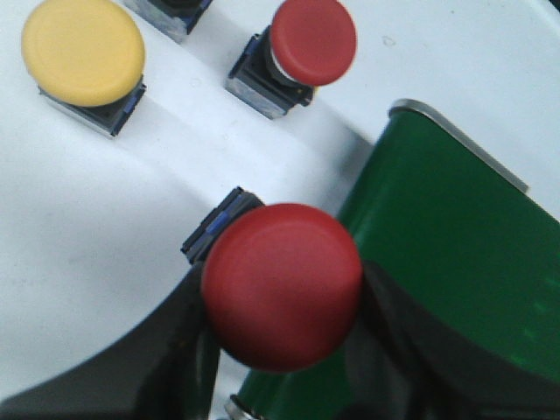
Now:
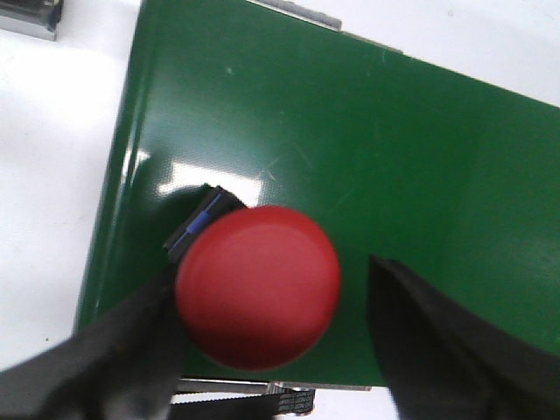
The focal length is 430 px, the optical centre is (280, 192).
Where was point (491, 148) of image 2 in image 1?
out of view
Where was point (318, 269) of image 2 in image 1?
moved
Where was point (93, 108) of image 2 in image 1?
[279, 182]
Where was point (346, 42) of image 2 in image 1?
[530, 207]
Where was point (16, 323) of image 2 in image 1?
hidden
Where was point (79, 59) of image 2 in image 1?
[282, 139]
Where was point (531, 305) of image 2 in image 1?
out of view
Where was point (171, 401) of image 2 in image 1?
on the gripper
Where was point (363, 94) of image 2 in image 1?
[531, 253]
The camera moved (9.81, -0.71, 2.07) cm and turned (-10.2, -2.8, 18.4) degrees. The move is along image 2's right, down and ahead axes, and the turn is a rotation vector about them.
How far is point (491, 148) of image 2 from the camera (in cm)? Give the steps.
Same point in image 1: out of view, so can't triangulate
Depth ≈ 21.3 cm
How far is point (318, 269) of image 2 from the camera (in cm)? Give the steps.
Same point in image 1: it moved, so can't triangulate
Depth ≈ 9.9 cm
